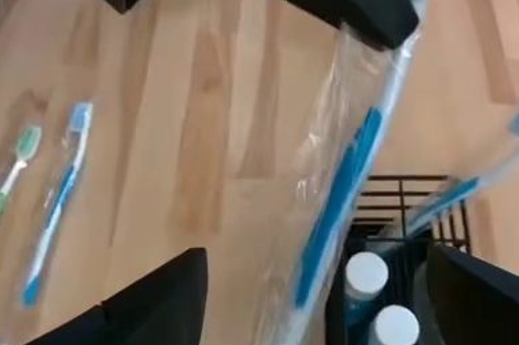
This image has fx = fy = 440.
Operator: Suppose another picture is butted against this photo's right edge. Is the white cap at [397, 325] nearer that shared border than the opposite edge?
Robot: yes
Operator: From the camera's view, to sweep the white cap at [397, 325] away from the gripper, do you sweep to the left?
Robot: no
